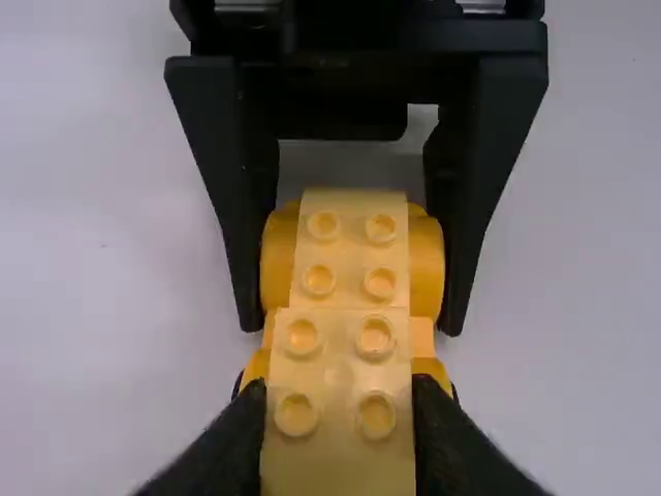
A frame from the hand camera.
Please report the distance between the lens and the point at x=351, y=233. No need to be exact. The camera is 11 cm from the point at x=351, y=233.
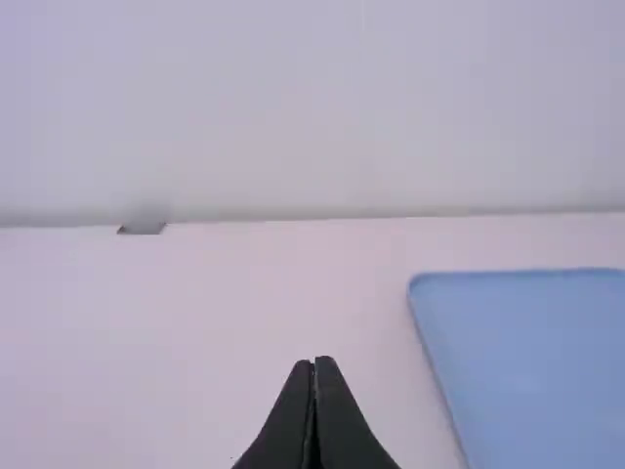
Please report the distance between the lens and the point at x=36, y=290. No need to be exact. The camera is 44 cm from the point at x=36, y=290.
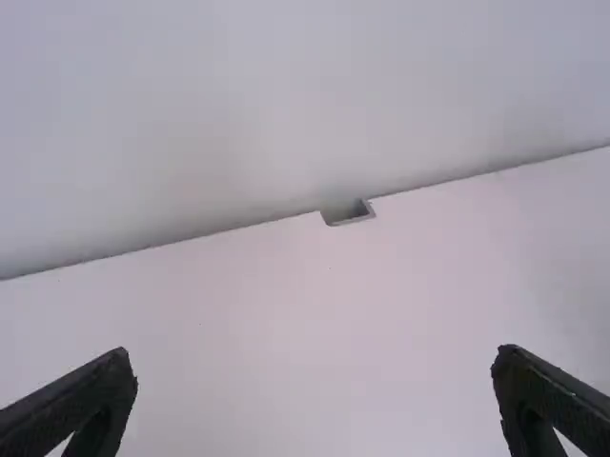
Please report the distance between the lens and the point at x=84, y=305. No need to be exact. The camera is 36 cm from the point at x=84, y=305.
